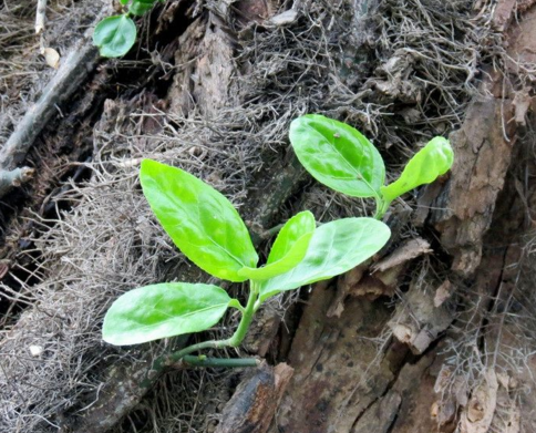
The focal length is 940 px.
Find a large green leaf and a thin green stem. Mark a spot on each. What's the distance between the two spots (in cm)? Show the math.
Large green leaf: at (331, 253), depth ≈ 32.5 cm
Thin green stem: at (230, 340), depth ≈ 34.2 cm
Difference in the image plane ≈ 4.8 cm
Depth difference = 34.2 - 32.5 = 1.7 cm
Straight-line distance = √(difference in the image plane² + depth difference²) = √(4.8² + 1.7²) = 5.1 cm
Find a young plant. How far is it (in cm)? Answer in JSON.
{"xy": [227, 261], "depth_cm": 32.2}
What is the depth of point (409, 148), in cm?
42.2
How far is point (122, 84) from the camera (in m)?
0.48
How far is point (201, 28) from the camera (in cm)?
45.4
